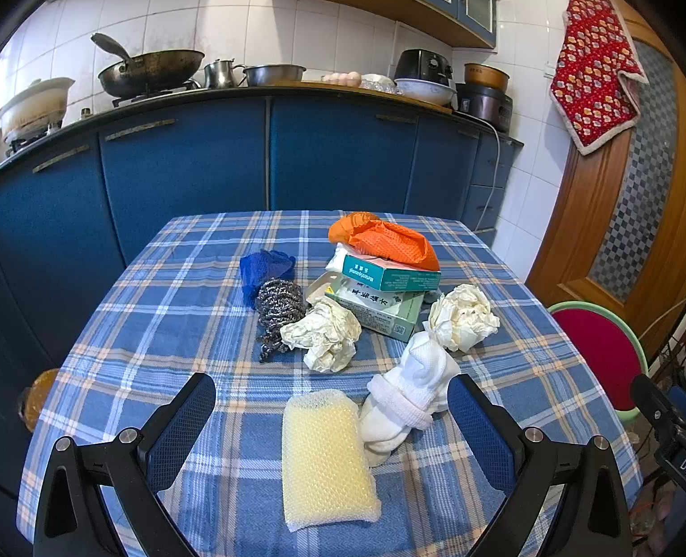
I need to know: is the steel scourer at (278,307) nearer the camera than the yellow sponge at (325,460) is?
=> no
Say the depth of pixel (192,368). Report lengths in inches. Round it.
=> About 8 in from the camera.
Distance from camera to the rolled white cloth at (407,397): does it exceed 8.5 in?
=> no
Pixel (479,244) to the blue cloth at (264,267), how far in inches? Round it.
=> It's about 14 in.
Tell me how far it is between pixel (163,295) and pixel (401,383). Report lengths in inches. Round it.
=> About 10 in, straight-line.
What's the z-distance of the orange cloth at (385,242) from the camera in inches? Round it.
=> Somewhere near 10 in.
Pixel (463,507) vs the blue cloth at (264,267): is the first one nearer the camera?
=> yes
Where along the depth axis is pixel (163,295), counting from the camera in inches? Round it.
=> I'd say 10 in.
